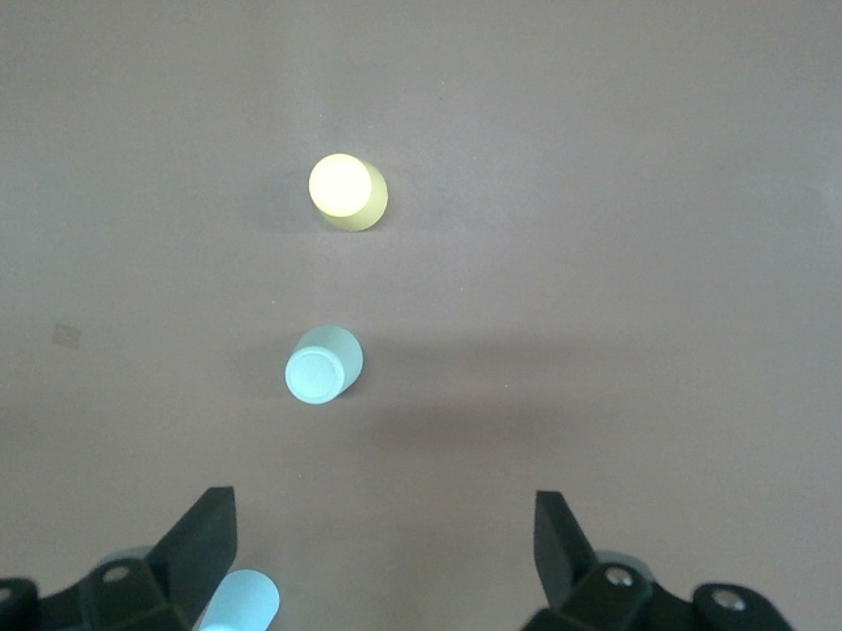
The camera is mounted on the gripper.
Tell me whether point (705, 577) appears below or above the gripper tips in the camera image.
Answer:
below
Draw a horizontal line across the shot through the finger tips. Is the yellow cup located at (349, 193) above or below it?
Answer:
above
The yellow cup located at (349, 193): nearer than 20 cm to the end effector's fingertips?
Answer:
no
